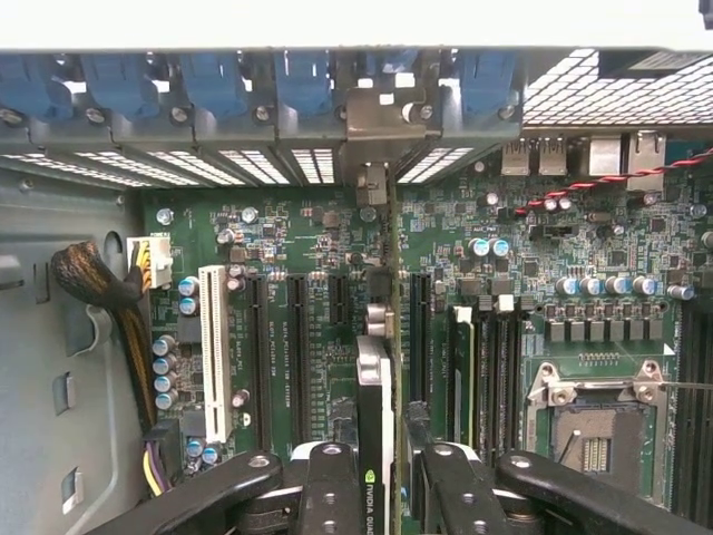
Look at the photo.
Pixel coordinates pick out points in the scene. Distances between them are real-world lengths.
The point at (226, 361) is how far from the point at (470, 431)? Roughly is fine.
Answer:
13cm
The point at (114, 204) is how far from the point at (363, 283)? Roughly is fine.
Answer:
12cm
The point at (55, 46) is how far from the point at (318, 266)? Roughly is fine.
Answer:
16cm
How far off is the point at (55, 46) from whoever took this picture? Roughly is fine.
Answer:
7cm
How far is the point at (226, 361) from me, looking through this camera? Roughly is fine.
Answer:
22cm
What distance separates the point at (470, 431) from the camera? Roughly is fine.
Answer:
22cm
